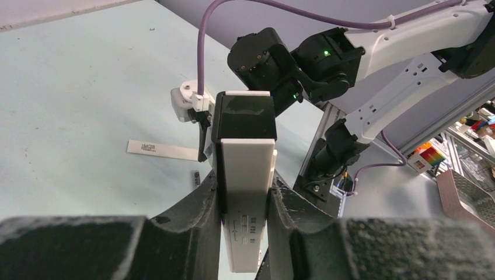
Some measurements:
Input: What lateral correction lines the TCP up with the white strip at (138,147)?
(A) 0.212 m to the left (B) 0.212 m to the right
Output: A
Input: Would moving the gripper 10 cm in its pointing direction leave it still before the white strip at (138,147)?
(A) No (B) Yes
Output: B
